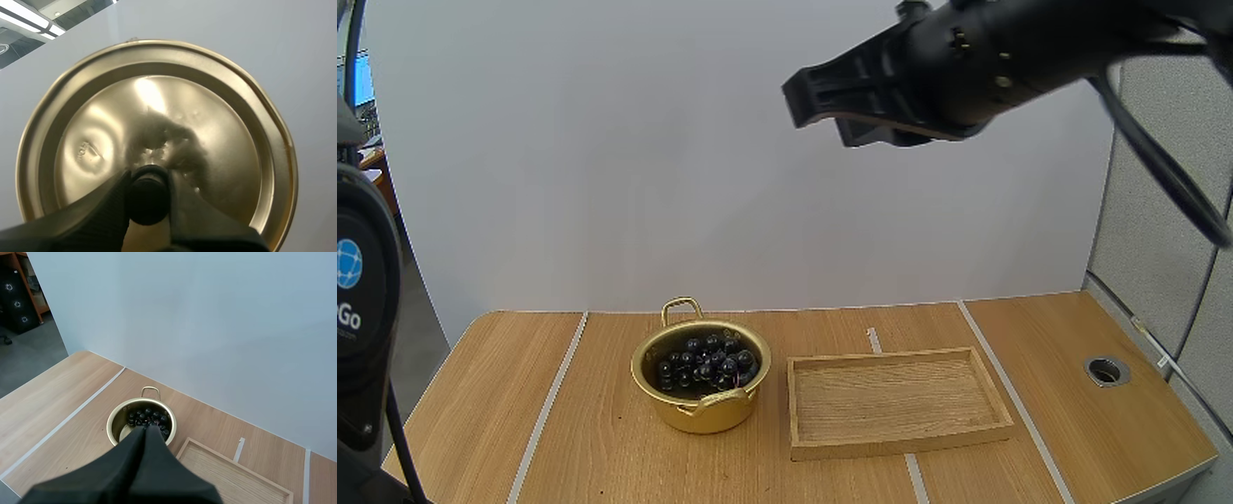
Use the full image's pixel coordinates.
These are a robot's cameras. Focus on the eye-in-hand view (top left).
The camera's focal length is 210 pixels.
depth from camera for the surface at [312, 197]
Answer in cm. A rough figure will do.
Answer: 41 centimeters
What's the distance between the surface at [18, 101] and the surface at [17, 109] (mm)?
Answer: 18 millimeters
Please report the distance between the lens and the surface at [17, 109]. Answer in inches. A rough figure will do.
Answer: 17 inches
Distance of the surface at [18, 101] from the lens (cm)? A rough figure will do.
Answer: 44 centimeters
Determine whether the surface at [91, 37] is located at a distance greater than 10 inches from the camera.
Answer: yes
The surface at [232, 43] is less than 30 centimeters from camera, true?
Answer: no
